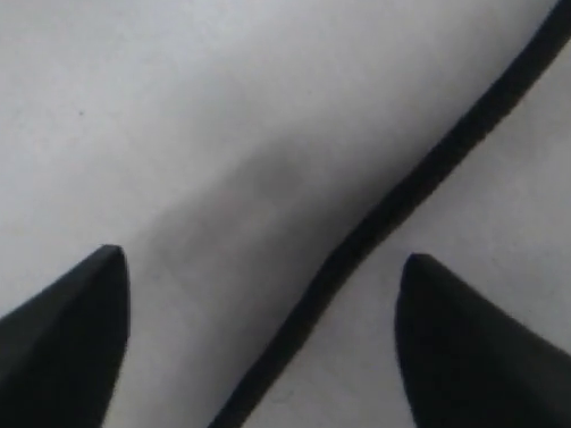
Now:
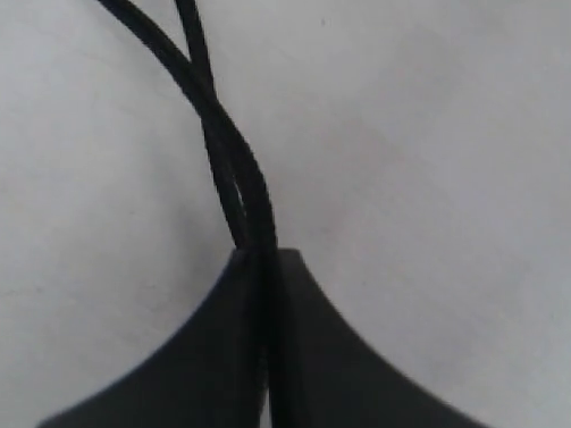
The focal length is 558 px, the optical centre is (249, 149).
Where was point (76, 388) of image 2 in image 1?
out of view
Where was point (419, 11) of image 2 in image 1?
out of view
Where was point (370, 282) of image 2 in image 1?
out of view
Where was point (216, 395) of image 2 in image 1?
on the gripper
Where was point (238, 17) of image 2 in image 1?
out of view
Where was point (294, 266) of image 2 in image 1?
on the gripper
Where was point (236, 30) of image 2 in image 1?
out of view
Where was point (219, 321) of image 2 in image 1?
on the gripper
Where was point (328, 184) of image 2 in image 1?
out of view
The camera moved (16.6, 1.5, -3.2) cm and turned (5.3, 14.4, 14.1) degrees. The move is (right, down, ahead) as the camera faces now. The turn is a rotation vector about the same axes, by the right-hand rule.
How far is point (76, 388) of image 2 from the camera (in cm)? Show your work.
Same point in image 1: out of view, so can't triangulate
Depth by eye: about 19.4 cm
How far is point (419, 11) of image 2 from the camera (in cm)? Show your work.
Same point in image 1: out of view, so can't triangulate
Depth by eye: about 21.4 cm
